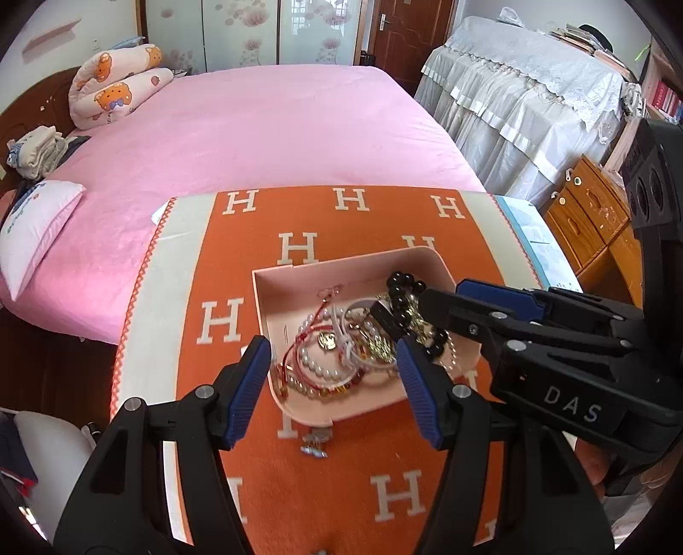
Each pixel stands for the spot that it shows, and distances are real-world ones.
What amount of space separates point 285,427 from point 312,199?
0.276 metres

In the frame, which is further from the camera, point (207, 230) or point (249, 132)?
point (249, 132)

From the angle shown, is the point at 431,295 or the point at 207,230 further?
the point at 207,230

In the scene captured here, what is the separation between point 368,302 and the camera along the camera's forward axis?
0.760 feet

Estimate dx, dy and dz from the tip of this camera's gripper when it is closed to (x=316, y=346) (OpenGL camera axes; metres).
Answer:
(-0.017, -0.036, -0.099)

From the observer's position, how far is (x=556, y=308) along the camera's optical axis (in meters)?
0.109

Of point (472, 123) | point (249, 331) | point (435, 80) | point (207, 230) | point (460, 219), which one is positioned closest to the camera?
point (249, 331)

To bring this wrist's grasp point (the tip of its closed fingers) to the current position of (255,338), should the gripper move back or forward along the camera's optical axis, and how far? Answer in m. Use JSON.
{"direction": "back", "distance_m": 0.021}

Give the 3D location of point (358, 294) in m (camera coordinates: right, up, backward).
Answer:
(0.023, -0.025, -0.260)

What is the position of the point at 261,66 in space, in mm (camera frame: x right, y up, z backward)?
(-498, 1372, -1350)

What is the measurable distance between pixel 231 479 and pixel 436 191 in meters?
0.450

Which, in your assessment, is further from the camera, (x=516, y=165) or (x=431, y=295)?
(x=516, y=165)

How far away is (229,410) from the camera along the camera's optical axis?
69 mm

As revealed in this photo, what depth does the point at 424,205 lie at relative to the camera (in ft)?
1.188

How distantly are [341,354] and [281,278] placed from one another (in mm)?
85

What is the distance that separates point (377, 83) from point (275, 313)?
144.5 cm

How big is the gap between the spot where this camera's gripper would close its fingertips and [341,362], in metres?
0.103

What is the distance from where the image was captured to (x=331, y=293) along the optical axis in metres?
0.250

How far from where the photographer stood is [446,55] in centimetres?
139.4

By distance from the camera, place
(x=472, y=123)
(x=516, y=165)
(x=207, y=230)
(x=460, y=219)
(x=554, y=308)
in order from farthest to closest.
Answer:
1. (x=472, y=123)
2. (x=516, y=165)
3. (x=460, y=219)
4. (x=207, y=230)
5. (x=554, y=308)

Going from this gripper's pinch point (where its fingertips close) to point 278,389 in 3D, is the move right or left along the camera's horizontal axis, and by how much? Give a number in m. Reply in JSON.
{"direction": "left", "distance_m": 0.044}

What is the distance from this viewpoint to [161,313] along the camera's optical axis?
230 millimetres

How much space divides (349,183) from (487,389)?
0.504 m

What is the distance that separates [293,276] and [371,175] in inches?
18.29

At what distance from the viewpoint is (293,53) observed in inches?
71.71

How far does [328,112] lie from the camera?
83.7cm

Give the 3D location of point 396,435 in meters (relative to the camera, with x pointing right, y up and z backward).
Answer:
(0.052, -0.142, -0.188)
